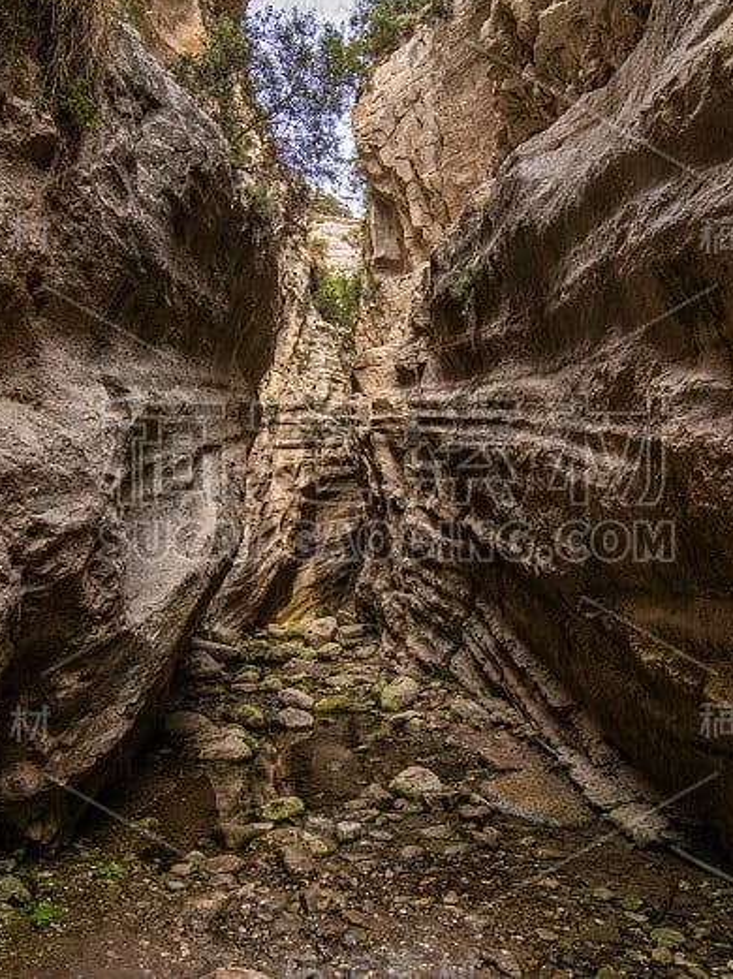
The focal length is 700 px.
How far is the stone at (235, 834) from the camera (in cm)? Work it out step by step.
Endpoints: (212, 832), (255, 837)
Actual size ≈ 34.8 cm
Apparent size = sqrt((255 - 212)^2 + (837 - 832)^2) = 43 px
Distance from the camera = focal length * actual size / apparent size = 700 * 34.8 / 43 = 566.5 cm
